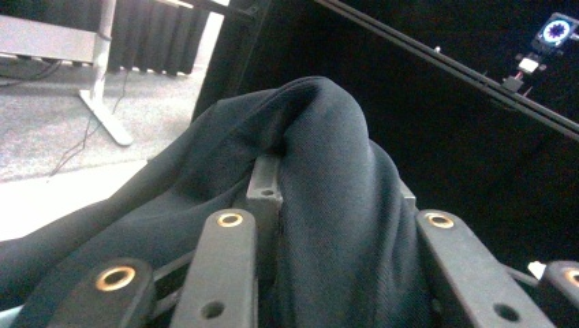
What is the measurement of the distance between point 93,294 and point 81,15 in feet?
6.82

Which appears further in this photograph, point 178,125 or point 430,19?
point 178,125

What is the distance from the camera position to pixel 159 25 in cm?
206.0

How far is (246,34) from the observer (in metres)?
1.35

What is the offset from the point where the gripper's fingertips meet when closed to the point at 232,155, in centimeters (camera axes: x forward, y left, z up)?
(0.2, 3.2, 1.1)

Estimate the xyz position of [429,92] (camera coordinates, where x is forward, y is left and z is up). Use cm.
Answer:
(105.4, -49.8, 25.8)

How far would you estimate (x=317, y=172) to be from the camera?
86 mm

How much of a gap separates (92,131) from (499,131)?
67.36 inches

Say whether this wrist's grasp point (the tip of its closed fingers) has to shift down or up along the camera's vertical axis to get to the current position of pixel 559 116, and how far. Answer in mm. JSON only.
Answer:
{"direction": "up", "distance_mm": 146}

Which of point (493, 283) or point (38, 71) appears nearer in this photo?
point (493, 283)

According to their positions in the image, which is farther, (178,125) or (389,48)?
(178,125)

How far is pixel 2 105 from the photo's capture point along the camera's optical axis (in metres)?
1.32

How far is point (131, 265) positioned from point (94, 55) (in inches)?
69.77

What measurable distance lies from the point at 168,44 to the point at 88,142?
1152 mm

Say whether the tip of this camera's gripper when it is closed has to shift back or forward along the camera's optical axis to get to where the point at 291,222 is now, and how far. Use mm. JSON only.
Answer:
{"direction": "back", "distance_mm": 34}

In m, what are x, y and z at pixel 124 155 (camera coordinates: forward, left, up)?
(1.403, 0.783, 0.045)

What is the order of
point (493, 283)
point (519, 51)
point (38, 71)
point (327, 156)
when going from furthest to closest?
point (38, 71) > point (519, 51) > point (327, 156) > point (493, 283)

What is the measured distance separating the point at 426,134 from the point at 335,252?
1131 millimetres

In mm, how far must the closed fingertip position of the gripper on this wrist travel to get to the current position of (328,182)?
31

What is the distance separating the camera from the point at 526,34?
3.026 feet

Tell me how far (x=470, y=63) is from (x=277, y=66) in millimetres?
801

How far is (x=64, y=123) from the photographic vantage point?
1397 millimetres

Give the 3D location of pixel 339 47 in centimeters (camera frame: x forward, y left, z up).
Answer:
(122.3, -20.5, 48.5)

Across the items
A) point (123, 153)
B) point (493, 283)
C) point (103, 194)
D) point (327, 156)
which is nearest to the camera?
point (493, 283)

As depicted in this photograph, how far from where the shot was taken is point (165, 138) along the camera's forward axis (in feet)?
5.42

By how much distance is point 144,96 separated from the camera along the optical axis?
6.342 ft

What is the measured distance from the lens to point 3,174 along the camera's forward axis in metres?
1.05
